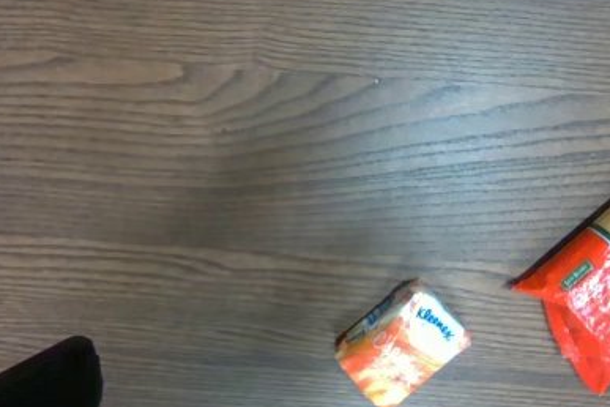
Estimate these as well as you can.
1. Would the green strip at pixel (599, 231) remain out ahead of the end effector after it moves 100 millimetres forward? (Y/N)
Y
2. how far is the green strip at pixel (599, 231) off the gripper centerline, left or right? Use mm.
153 millimetres to the right
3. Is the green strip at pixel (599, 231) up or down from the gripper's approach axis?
down
